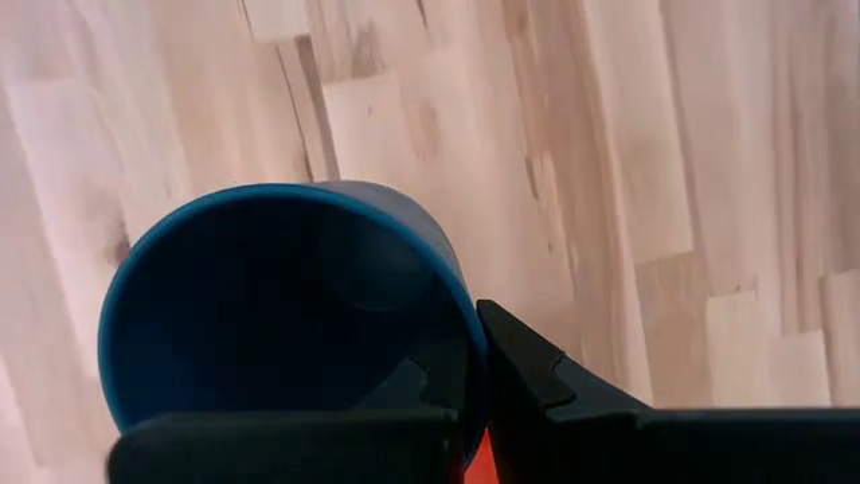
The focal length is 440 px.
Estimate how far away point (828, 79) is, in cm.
29.1
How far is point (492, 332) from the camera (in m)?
0.084
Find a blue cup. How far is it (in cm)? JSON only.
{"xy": [285, 287], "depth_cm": 15.5}
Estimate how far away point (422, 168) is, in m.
0.273
